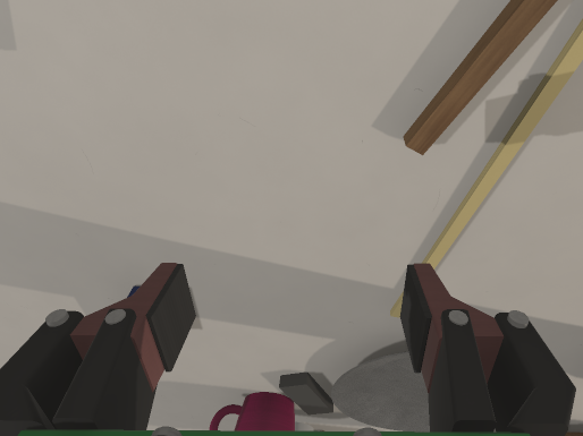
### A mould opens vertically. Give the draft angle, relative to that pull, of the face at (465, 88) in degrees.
90

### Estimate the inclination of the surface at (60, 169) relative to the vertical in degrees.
90

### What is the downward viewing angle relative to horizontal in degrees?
47

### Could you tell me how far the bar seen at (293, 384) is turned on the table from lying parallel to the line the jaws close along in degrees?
69

